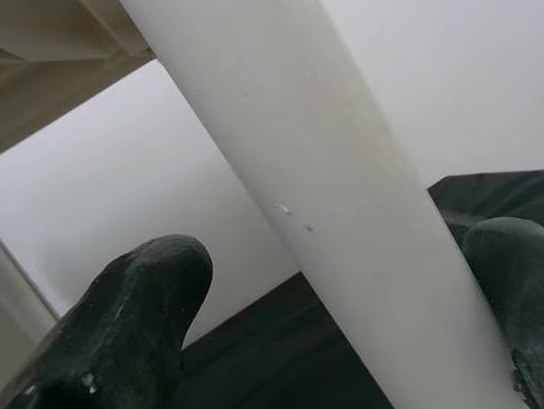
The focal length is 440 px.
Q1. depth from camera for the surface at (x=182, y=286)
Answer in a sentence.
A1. The image puts the surface at (x=182, y=286) at a depth of 8.0 centimetres.

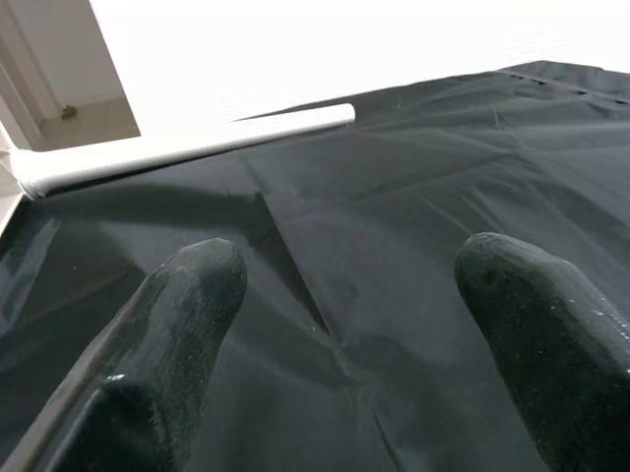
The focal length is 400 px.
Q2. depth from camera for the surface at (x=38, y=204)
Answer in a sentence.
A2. The image puts the surface at (x=38, y=204) at a depth of 39.3 centimetres.

